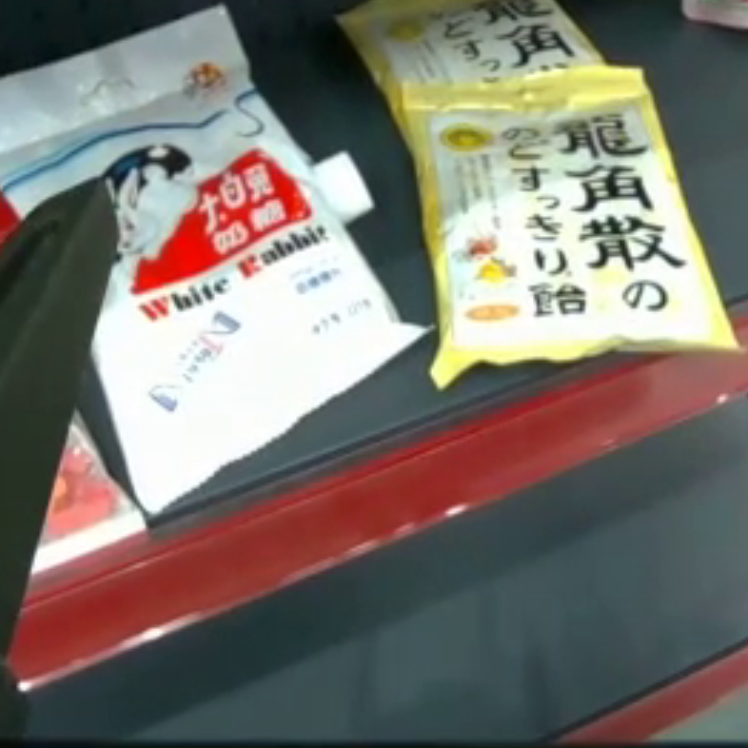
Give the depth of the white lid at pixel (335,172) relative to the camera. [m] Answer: 0.456 meters
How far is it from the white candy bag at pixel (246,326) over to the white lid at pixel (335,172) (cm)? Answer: 9.8 centimeters
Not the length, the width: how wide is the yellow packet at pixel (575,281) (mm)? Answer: 124 millimeters
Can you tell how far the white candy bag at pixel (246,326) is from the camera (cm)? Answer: 39.6 centimeters
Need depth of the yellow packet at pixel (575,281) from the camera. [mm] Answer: 417 millimeters
